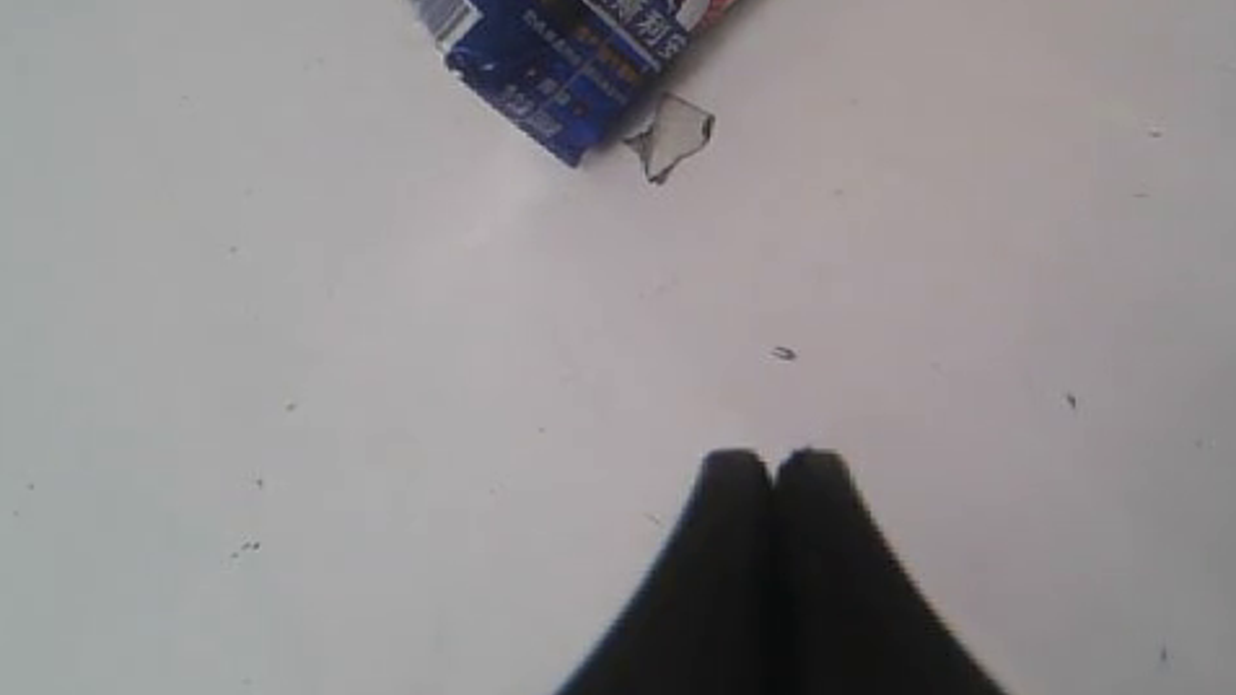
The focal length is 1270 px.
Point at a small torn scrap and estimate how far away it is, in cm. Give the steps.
Position in the image: (682, 130)
Endpoints: (644, 170), (695, 108)
Span in pixels = √((695 − 644)² + (170 − 108)²) = 80 px
True span ≈ 1.9 cm
Depth = focal length × true span ÷ span in pixels = 1270 × 1.9 ÷ 80 = 30.2 cm
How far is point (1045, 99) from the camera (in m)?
0.254
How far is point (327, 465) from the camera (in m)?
0.311
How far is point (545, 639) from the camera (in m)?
0.256
